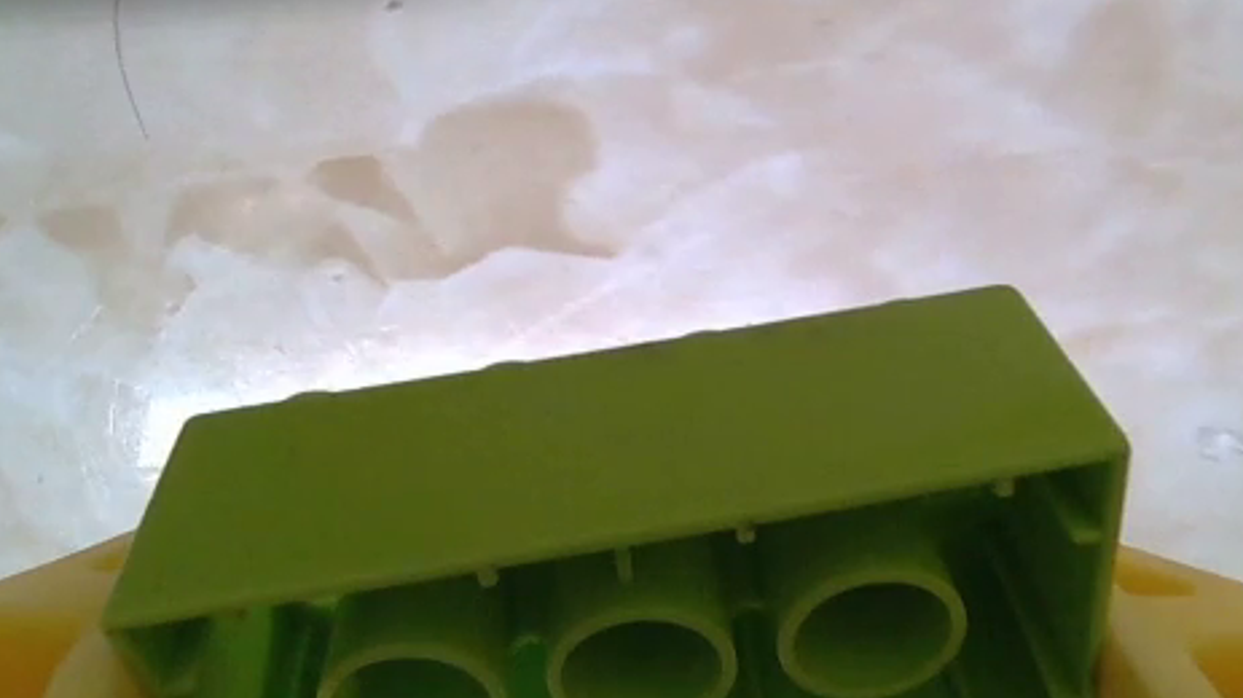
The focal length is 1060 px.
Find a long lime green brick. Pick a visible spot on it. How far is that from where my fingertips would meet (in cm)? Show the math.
Where the fingertips would meet: pixel (651, 582), depth ~ 9.4 cm
Long lime green brick: pixel (763, 570), depth ~ 7.6 cm
Forward = object depth - fingertip depth = 7.6 - 9.4 = -1.8 cm
Right of the fingertips ~ 0.8 cm
Down from the fingertips ~ -0.7 cm
Straight-line distance = sqrt(forward**2 + right**2 + down**2) = sqrt((-1.8)**2 + 0.8**2 + (-0.7)**2) = 2.1 cm
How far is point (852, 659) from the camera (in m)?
0.078
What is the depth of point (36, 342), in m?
0.146
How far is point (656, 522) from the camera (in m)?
0.065
